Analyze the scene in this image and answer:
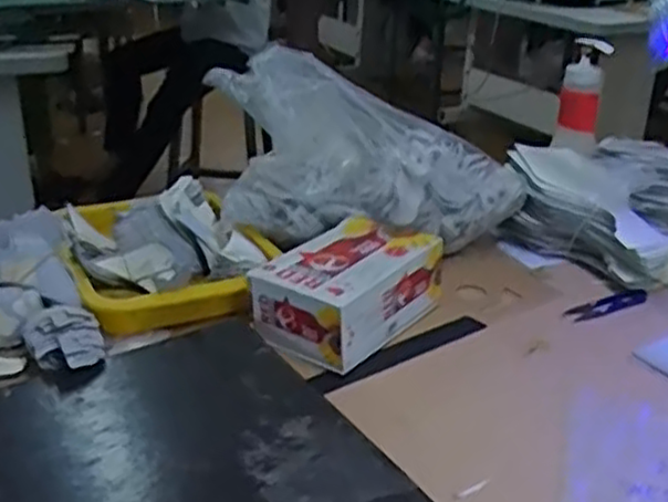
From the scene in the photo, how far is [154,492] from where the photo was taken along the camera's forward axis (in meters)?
0.519

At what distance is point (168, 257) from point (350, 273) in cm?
18.6

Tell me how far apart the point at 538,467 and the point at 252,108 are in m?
0.436

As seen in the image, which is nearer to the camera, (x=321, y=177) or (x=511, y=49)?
(x=321, y=177)

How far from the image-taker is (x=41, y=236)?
72.0cm

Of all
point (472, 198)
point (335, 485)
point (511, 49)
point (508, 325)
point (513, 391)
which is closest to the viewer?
point (335, 485)

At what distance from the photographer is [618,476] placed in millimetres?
567

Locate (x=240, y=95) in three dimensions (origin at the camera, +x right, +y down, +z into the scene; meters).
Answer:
(-0.093, -0.154, 0.803)

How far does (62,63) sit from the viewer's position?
67.69 inches

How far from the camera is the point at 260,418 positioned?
1.943 ft

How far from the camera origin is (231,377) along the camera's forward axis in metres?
0.640

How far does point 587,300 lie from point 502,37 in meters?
2.029

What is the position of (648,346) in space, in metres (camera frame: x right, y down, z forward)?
(0.284, 0.086, 0.720)

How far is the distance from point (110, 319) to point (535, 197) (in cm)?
45.4

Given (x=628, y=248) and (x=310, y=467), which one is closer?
(x=310, y=467)

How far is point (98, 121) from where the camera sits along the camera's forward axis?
2.475 m

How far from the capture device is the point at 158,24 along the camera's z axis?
2159mm

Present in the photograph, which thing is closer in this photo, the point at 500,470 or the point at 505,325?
the point at 500,470

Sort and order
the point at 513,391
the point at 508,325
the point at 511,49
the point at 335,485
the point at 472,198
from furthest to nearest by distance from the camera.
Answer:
the point at 511,49, the point at 472,198, the point at 508,325, the point at 513,391, the point at 335,485

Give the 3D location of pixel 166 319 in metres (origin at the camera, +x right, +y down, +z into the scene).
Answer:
(-0.149, 0.061, 0.725)

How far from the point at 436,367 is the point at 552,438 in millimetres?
126

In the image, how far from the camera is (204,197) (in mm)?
873

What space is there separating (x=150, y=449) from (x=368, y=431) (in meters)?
0.163
